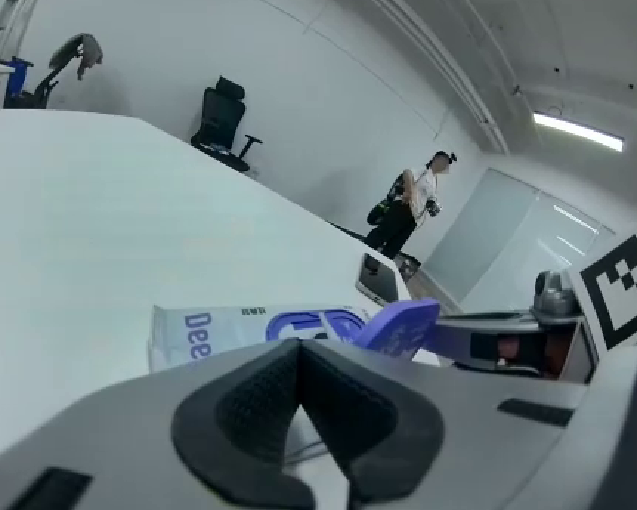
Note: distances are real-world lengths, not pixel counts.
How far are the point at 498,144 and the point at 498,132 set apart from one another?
17.42 inches

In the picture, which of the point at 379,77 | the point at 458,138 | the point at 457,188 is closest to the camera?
the point at 379,77

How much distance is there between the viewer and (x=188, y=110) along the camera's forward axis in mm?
1797

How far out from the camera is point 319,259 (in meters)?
0.361

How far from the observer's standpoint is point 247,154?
2.327 metres

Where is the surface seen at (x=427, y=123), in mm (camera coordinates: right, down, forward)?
(1683, -1935, 2869)

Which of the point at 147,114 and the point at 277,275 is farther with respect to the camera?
the point at 147,114

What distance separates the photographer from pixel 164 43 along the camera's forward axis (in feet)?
4.283

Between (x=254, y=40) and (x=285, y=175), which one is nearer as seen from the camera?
(x=254, y=40)

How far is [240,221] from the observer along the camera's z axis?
1.057ft

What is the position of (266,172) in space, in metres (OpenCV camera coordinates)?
(-0.623, -1.006, 2.539)

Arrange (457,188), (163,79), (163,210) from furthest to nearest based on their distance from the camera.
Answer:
(457,188)
(163,79)
(163,210)

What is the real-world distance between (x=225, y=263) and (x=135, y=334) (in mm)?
120

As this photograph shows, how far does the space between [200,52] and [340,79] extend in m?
1.579

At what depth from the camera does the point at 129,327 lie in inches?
4.50

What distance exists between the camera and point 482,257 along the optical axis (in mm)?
3472

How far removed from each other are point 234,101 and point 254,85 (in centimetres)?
30.3

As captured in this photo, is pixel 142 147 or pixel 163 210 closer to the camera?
pixel 163 210

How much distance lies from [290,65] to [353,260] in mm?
2537

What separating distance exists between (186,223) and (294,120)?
8.342 feet

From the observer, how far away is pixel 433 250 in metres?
4.372

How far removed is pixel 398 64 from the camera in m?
2.237

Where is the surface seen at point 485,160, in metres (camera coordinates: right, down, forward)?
(3.354, -1.790, 3.677)
